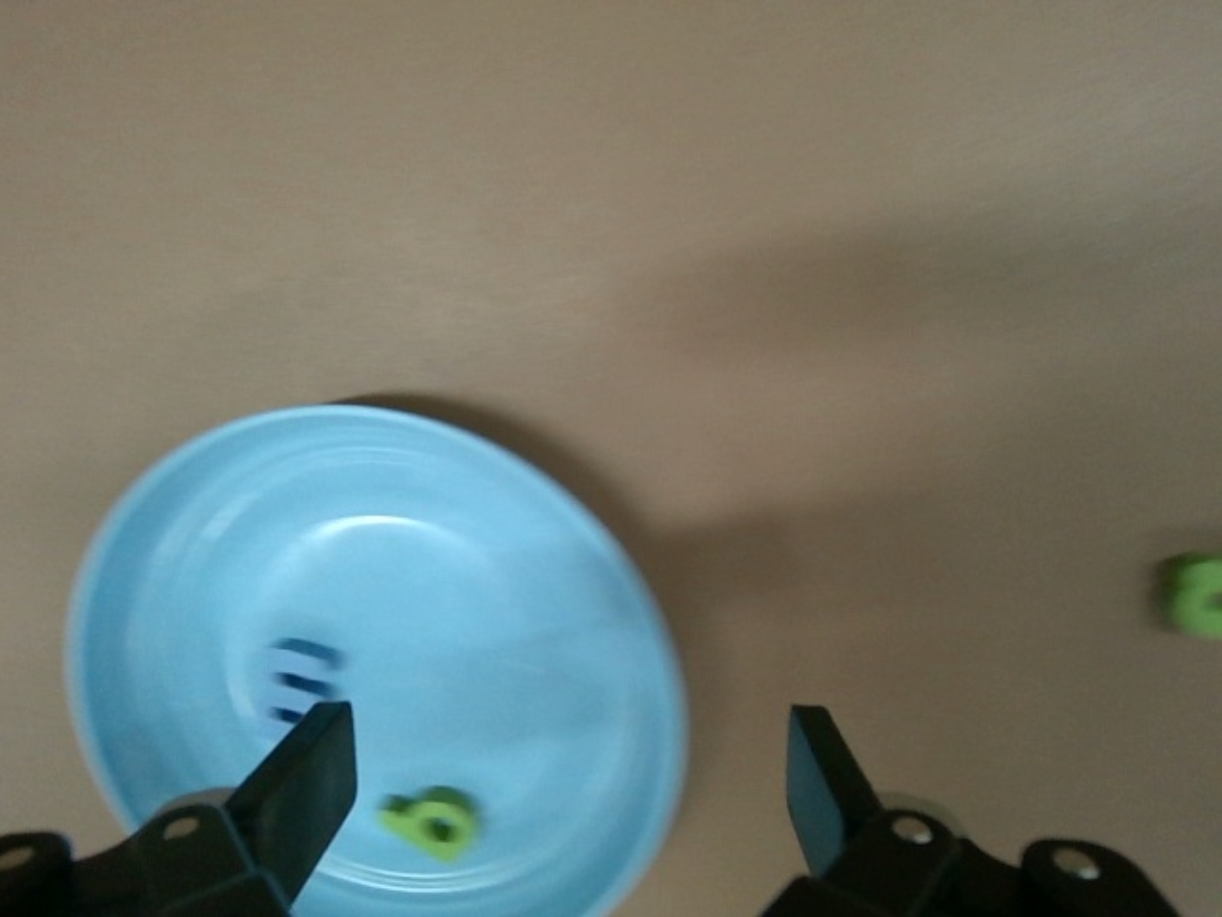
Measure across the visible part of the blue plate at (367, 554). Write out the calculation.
Physical span ≈ 19.6 cm
Edge pixels: (67, 661), (674, 661)
Span in the image = 674 - 67 = 607 px
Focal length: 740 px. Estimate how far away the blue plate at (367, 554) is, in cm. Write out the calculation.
Depth = focal length · physical span / span in the image = 740 · 19.6 / 607 = 23.9 cm
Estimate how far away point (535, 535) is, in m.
0.229
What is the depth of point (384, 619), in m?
0.246
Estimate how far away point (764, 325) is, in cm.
21.9
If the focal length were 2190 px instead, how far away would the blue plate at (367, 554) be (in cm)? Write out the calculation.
Depth = focal length · physical span / span in the image = 2190 · 19.6 / 607 = 70.7 cm
